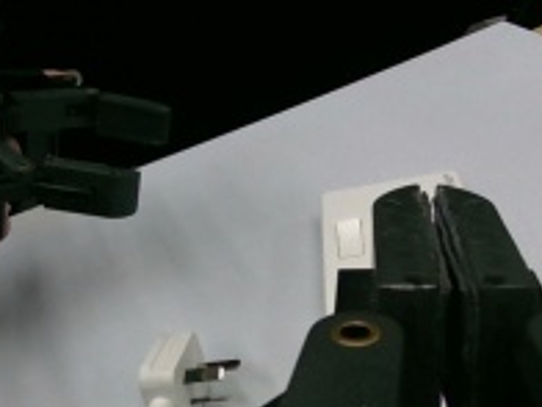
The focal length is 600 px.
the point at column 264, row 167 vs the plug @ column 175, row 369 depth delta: 18.9 cm
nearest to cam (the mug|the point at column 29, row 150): not in frame
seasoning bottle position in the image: no seasoning bottle in this image
